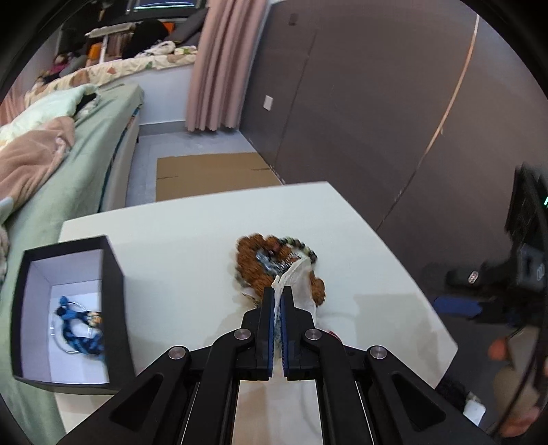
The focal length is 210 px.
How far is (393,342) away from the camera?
0.185 meters

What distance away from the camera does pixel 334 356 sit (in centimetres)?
6.1

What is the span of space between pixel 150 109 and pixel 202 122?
444 mm

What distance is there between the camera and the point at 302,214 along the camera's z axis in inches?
11.55

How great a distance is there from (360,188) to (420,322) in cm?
59.4

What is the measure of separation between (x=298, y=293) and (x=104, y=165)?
22.85 inches

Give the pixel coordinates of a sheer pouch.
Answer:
(301,283)

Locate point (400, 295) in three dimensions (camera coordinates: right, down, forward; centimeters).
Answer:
(16.1, 7.4, 23.1)

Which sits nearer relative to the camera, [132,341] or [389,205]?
[132,341]

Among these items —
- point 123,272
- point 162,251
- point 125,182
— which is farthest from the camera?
point 125,182

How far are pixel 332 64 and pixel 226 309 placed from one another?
96.9 centimetres

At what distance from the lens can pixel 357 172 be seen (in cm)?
70.3

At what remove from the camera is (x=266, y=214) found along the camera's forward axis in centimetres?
27.5

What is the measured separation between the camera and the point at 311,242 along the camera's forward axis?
262mm

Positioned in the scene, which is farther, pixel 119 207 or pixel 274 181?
pixel 274 181

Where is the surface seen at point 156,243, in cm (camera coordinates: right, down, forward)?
(-12.9, 0.6, 20.2)

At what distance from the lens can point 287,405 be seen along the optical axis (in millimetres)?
130

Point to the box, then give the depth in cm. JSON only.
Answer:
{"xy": [113, 274], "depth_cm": 13.2}

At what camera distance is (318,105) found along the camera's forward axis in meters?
0.789
